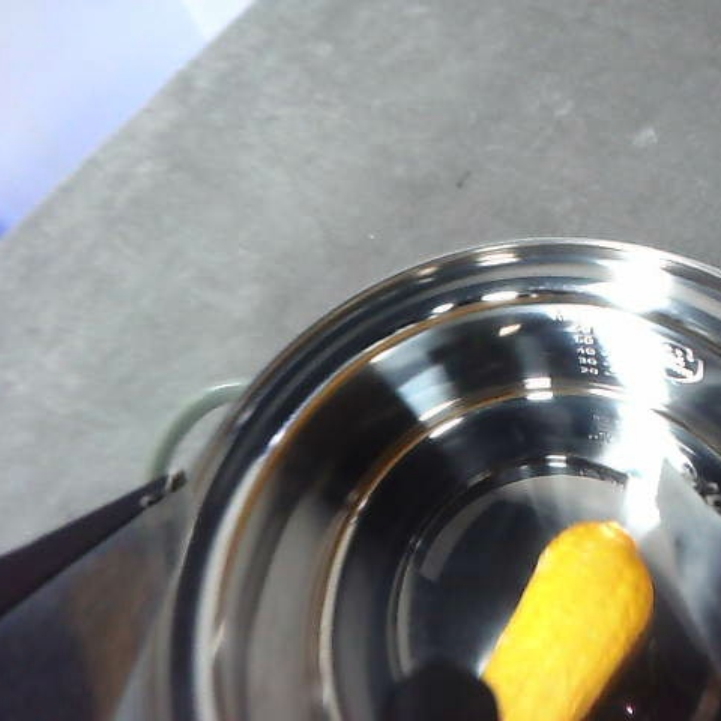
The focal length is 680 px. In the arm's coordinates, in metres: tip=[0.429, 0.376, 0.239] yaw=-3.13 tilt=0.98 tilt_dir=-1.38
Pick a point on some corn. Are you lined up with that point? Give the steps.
Corn: pixel (580, 616)
Where the gripper would land, going straight down: (521, 625)
Offset right in the image ≈ 0.020 m
Offset up in the image ≈ 0.002 m
Image right, in the arm's axes = (cos(yaw), sin(yaw)) = (cos(-3.13), sin(-3.13)) = (-1.000, -0.012)
Image up, in the arm's axes = (-sin(yaw), cos(yaw)) = (0.012, -1.000)
Move = offset right × image right + offset up × image up = 0.020 × (-1.000, -0.012) + 0.002 × (0.012, -1.000) = (-0.020, -0.002) m
New position = tip + move = (0.429, 0.376) + (-0.020, -0.002) = (0.409, 0.374) m
Length of the move = √((-0.020)² + (-0.002)²) = 0.02010 m
Lined up (within 0.02 m)? 0.02010 ≥ 0.02, so no
